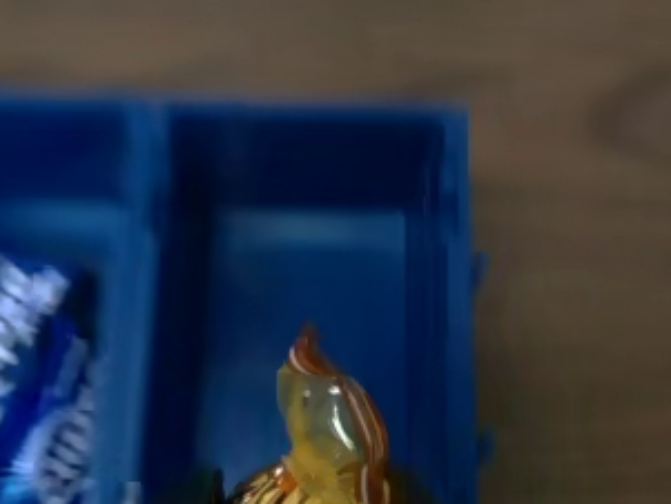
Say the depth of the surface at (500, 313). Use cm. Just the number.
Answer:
29.5
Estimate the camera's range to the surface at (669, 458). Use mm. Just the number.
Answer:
281
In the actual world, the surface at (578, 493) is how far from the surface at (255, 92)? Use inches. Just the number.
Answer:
8.2
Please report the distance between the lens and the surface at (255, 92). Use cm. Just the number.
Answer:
31.9
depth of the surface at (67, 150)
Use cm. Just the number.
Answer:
25.0
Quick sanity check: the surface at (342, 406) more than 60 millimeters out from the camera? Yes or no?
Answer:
Yes
